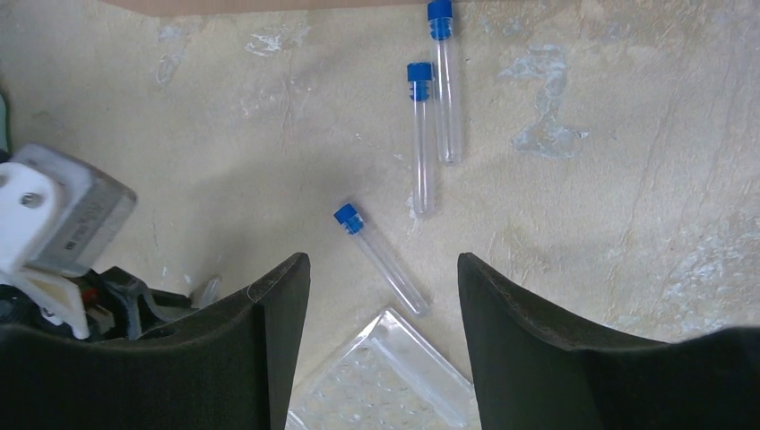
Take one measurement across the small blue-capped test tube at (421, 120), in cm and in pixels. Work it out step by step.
Physical size ≈ 8.5 cm
Edges: (419, 62), (426, 214)
Size in the image = √((426 - 419)² + (214 - 62)²) = 152 px
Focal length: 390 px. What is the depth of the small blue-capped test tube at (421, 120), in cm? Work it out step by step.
Distance = focal length × physical size / size in the image = 390 × 8.5 / 152 = 21.8 cm
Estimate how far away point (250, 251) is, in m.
0.275
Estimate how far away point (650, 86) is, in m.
0.187
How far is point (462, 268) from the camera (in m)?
0.142
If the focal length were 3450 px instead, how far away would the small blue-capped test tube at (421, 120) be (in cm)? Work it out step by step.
Distance = focal length × physical size / size in the image = 3450 × 8.5 / 152 = 192.9 cm
